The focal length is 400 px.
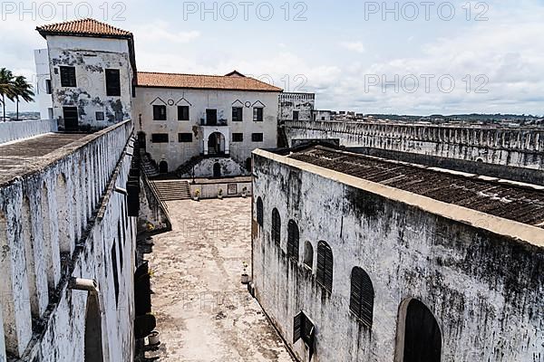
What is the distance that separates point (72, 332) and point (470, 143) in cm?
1706

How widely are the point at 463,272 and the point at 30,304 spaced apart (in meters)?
5.28

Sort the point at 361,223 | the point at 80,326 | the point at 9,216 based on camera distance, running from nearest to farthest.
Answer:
1. the point at 9,216
2. the point at 80,326
3. the point at 361,223

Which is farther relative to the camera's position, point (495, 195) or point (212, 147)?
point (212, 147)

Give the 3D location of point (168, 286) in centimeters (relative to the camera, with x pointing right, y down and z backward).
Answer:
(-402, 409, -1552)

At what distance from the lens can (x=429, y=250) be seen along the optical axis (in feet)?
20.6

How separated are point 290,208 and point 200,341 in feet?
15.9

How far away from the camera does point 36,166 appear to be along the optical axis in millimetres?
3047

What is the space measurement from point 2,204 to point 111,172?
658 cm

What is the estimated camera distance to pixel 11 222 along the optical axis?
7.55 feet

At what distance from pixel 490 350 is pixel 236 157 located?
34201 millimetres

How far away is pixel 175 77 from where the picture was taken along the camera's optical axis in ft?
123

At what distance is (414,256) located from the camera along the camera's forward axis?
6.59 meters

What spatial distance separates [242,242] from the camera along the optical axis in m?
20.8

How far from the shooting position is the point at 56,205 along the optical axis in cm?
365

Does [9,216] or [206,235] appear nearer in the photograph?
[9,216]

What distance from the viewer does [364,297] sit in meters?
8.11

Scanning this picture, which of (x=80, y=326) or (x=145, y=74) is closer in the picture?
(x=80, y=326)

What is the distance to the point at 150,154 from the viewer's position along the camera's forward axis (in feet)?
116

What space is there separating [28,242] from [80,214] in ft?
6.48

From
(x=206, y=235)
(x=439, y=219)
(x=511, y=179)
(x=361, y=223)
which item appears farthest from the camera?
(x=206, y=235)

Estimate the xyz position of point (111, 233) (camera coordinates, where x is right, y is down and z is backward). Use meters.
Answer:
(-2.87, 0.94, -7.14)

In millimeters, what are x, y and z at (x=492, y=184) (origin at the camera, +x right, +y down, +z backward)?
(4294, 62, -7801)
